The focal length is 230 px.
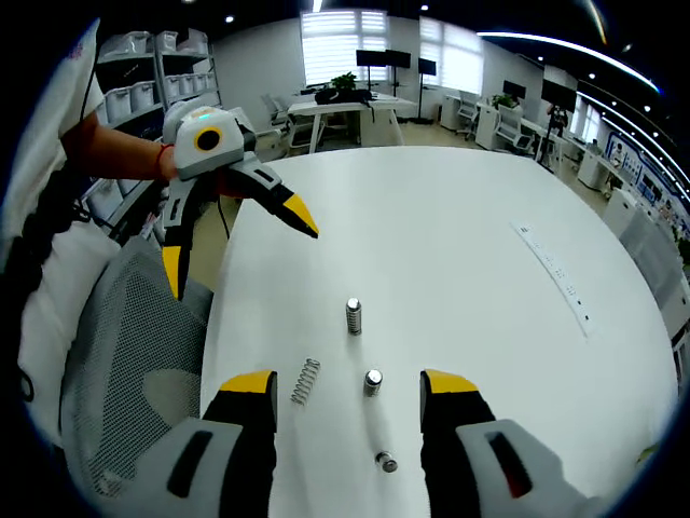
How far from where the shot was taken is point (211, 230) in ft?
5.729

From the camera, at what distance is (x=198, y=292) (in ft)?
0.974

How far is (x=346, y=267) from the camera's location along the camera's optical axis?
340 millimetres

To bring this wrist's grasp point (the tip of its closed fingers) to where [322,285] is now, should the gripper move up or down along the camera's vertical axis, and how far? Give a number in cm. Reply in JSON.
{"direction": "up", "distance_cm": 3.6}

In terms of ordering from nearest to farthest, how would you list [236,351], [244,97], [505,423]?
[505,423], [236,351], [244,97]

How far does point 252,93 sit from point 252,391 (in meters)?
4.697

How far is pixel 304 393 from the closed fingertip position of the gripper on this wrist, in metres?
0.128

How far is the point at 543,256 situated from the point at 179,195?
0.588 metres

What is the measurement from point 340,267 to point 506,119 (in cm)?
374.3

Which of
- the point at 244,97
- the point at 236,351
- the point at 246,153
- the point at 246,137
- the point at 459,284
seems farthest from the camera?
the point at 244,97

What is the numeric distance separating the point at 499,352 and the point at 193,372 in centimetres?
42.0

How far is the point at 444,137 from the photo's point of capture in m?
3.232

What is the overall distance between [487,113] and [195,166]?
158.93 inches

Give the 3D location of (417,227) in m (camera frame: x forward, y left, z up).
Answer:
(0.396, -0.124, 0.073)

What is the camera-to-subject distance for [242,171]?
0.214m

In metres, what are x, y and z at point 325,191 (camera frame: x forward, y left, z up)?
(0.497, 0.056, 0.173)

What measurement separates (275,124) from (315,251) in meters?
3.577

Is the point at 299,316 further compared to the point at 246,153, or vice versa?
the point at 299,316

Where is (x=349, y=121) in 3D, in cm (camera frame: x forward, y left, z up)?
(274.8, -0.6, 206.6)

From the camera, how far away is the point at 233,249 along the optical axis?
15.01 inches

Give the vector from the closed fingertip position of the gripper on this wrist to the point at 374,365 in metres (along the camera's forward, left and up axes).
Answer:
(0.113, -0.024, -0.048)

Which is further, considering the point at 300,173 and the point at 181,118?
the point at 300,173

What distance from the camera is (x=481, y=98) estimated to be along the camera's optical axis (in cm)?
318.0

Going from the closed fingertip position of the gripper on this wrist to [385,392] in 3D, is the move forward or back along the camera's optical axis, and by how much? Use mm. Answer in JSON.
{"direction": "forward", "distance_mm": 91}

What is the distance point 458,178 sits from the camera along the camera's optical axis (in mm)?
536

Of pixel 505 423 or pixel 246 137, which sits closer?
pixel 505 423

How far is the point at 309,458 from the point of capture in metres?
0.168
